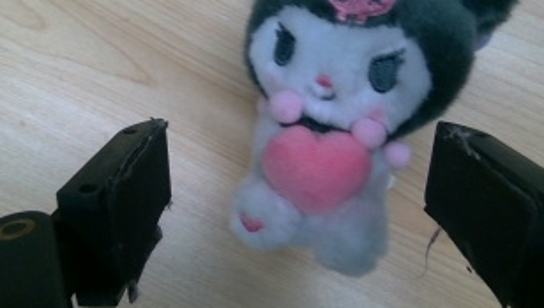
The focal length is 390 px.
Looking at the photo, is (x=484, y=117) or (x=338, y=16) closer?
(x=338, y=16)

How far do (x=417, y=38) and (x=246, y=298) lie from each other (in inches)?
4.82

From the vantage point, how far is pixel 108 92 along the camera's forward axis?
0.154 meters

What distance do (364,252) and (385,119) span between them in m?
0.042

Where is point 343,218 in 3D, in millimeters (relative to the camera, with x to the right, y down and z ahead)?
(22, 20, 121)

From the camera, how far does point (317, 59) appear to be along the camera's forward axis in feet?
0.376

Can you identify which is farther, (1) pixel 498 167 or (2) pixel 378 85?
(2) pixel 378 85

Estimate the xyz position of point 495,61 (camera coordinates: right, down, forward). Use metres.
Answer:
(0.092, -0.038, 0.157)

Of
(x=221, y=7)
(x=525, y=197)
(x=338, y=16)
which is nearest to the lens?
(x=525, y=197)

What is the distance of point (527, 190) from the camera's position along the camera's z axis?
6.9 centimetres

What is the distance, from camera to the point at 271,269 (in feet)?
0.543

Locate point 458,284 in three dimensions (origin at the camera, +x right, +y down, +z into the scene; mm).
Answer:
(80, 55, 169)

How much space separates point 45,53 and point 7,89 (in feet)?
0.070

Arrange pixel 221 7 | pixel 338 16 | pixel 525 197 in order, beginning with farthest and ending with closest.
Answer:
pixel 221 7 → pixel 338 16 → pixel 525 197

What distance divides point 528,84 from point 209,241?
148 mm

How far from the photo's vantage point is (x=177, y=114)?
15.6 cm

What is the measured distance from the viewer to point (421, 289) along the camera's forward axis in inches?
6.63

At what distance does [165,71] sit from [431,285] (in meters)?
0.144

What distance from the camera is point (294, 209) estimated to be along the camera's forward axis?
12.1 cm

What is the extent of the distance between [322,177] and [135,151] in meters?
0.055

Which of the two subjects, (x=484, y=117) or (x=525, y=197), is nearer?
(x=525, y=197)

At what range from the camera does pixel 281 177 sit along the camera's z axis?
11.6 cm

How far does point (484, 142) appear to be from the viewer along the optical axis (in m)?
0.086
